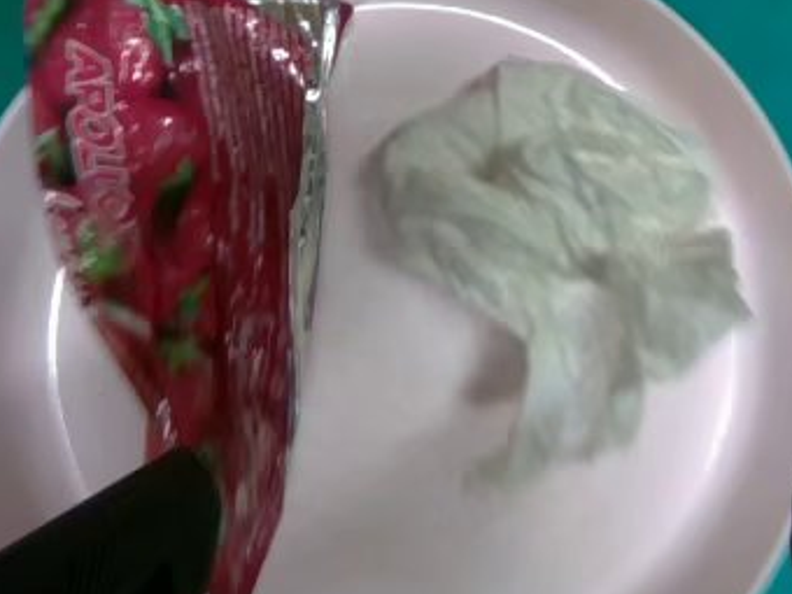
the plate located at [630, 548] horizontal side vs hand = Right
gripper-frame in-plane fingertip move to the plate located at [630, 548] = 30mm right, then 79mm down
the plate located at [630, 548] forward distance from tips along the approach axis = 58mm
